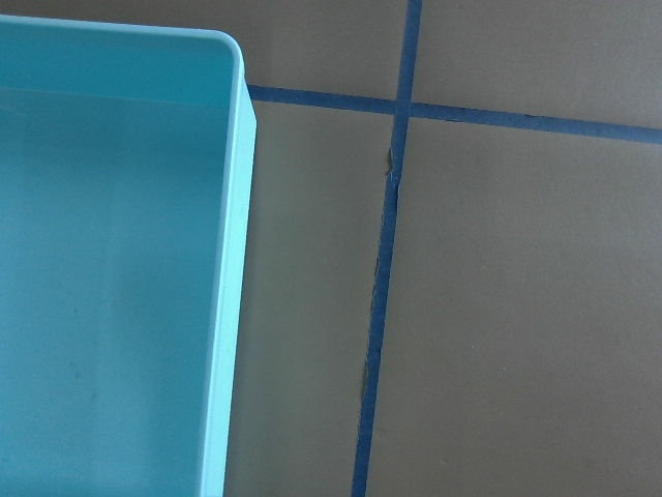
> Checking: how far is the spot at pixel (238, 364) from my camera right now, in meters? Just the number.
0.339
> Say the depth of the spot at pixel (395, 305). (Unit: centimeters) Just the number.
33.9
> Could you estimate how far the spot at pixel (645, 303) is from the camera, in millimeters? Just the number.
338
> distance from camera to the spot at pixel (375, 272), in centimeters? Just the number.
33.9
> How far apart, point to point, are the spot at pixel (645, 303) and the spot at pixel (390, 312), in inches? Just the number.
7.1
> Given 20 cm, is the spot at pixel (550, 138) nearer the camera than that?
nope
